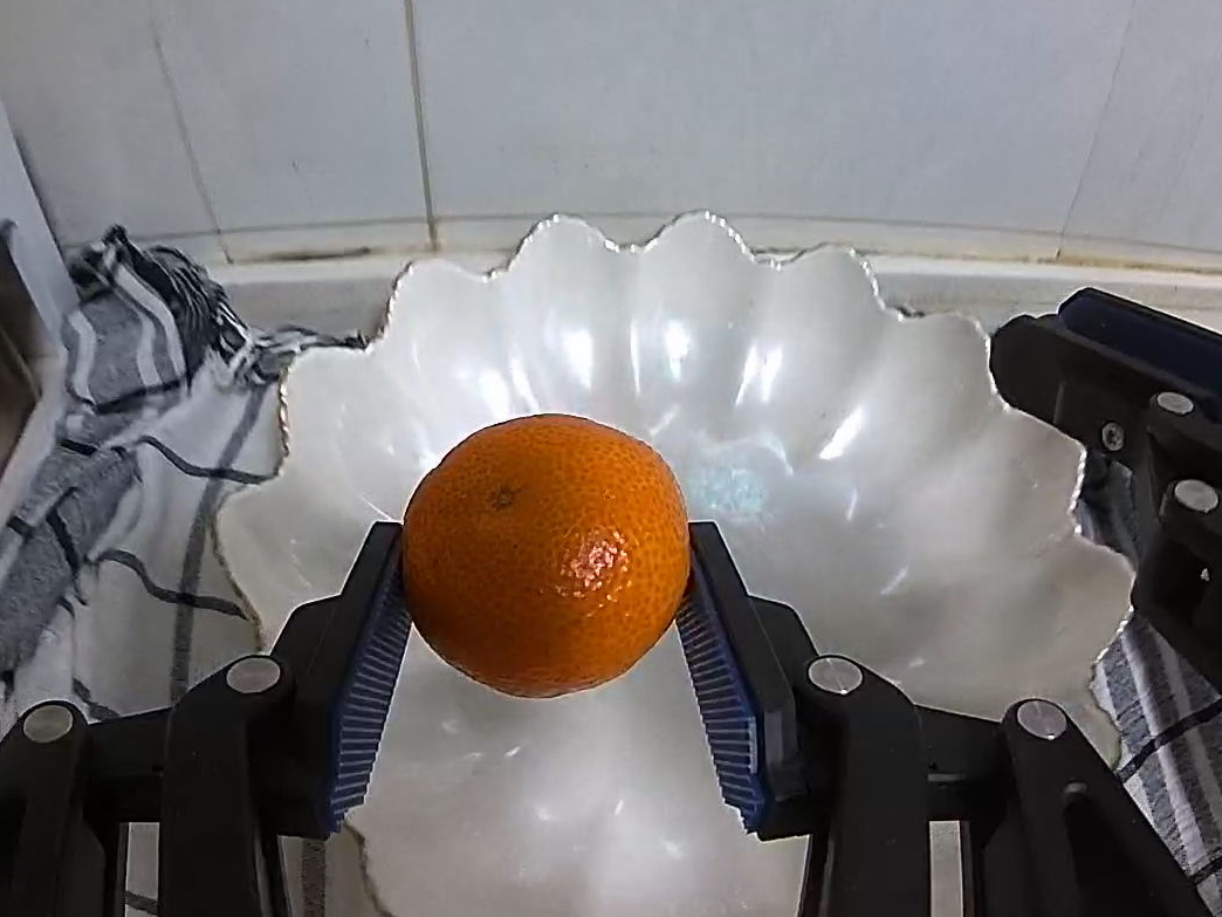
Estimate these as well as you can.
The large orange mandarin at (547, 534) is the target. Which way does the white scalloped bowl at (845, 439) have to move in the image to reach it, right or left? left
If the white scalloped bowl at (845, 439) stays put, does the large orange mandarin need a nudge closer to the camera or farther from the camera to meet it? farther
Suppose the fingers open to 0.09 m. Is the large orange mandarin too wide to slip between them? No
